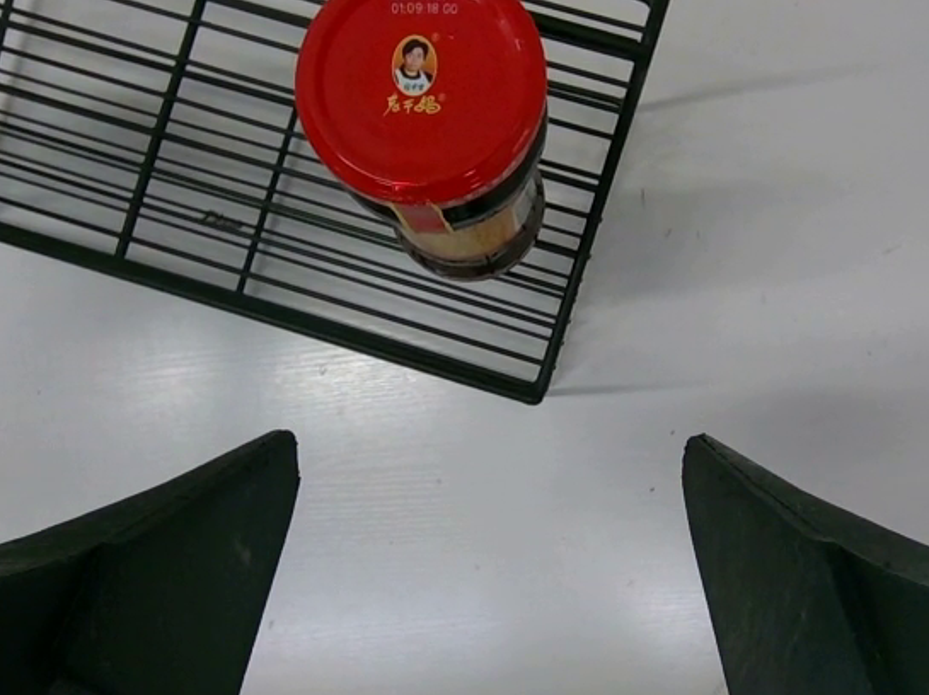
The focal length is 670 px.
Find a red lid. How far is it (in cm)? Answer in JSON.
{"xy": [420, 65], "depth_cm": 17.2}
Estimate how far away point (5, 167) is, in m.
0.46
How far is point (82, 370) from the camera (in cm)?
46.0
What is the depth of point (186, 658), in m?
0.10
